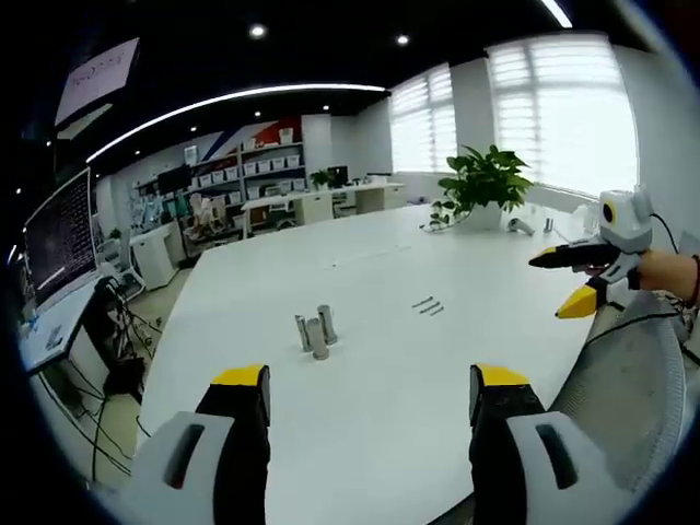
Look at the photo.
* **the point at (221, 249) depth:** 918 mm
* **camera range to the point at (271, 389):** 264 mm
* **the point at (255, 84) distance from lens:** 2685 mm
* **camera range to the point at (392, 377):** 281 mm
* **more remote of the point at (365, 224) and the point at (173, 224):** the point at (173, 224)
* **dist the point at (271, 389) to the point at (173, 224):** 3990 mm
